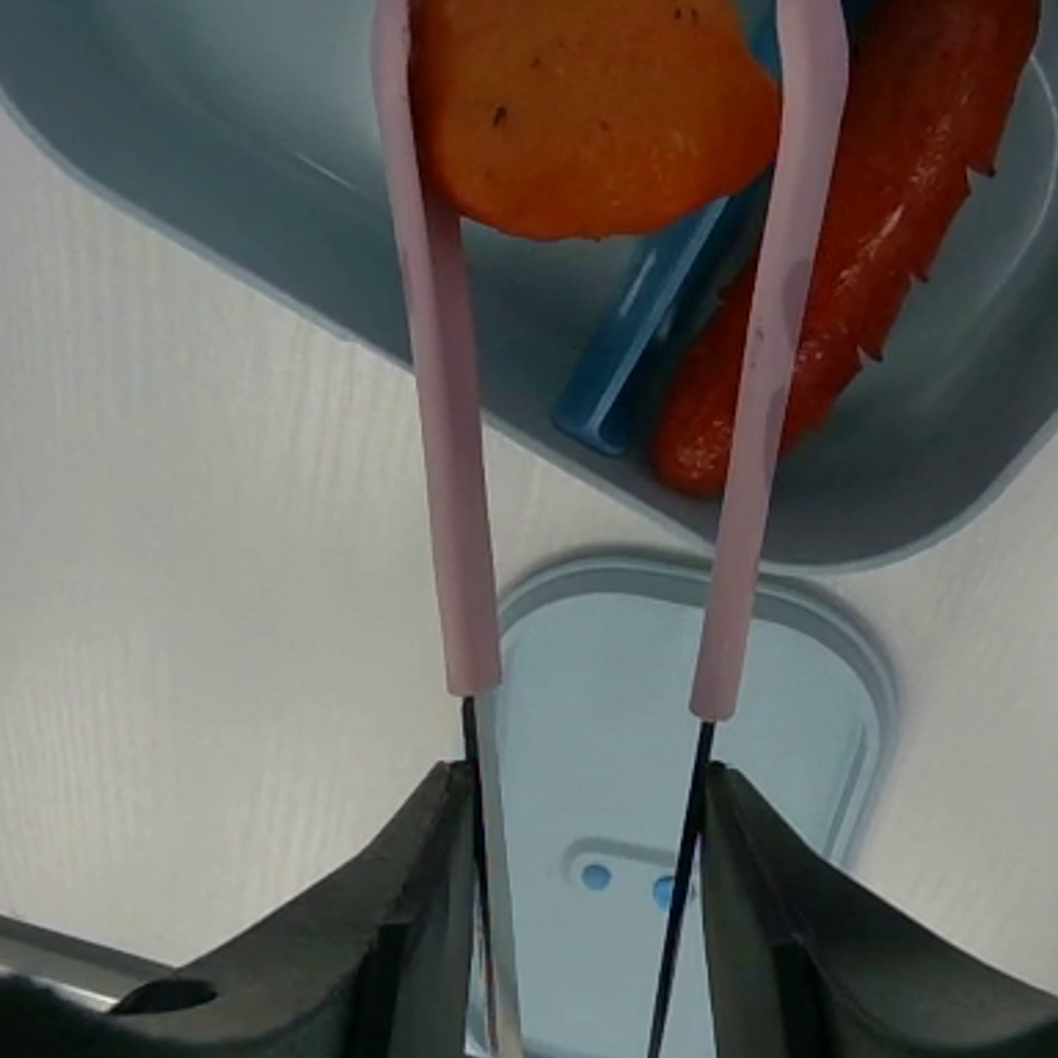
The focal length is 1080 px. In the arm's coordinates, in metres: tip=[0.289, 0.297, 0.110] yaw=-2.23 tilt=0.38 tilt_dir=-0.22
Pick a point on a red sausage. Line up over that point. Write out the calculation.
Red sausage: pixel (943, 45)
Spot straight below the gripper: (673, 508)
Error right in the picture: about 0.042 m
Error up in the picture: about 0.089 m
Picture right, in the arm's axes = (cos(yaw), sin(yaw)) = (cos(-2.23), sin(-2.23)) = (-0.612, -0.790)
Picture up, in the arm's axes = (-sin(yaw), cos(yaw)) = (0.790, -0.612)
Move = error right * picture right + error up * picture up = 0.042 * (-0.612, -0.790) + 0.089 * (0.790, -0.612) = (0.045, -0.088) m
Target = tip + move = (0.289, 0.297) + (0.045, -0.088) = (0.334, 0.209) m
Length of the move = sqrt(0.045^2 + (-0.088)^2) = 0.099 m
Lined up already (within 0.02 m)? 0.099 >= 0.02, so no
